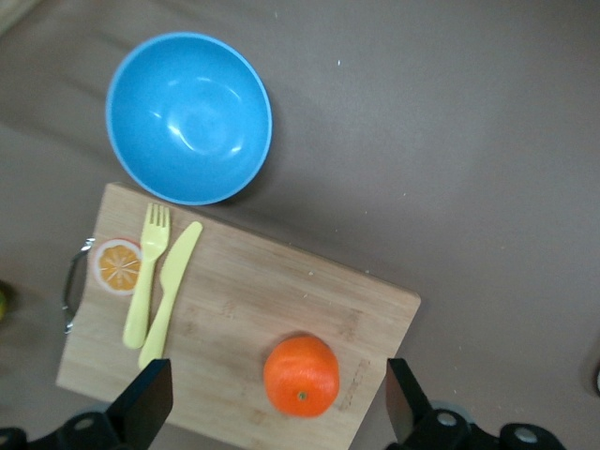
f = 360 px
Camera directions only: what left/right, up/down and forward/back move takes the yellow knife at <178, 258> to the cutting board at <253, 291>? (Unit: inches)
2.9 in to the right, then 1.3 in down, then 0.4 in forward.
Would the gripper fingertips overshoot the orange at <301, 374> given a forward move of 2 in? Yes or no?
No.
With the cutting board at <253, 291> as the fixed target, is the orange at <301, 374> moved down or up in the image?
Up.
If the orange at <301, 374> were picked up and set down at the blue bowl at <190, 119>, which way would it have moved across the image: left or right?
Left.
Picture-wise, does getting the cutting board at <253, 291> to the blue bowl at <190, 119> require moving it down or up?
Up.
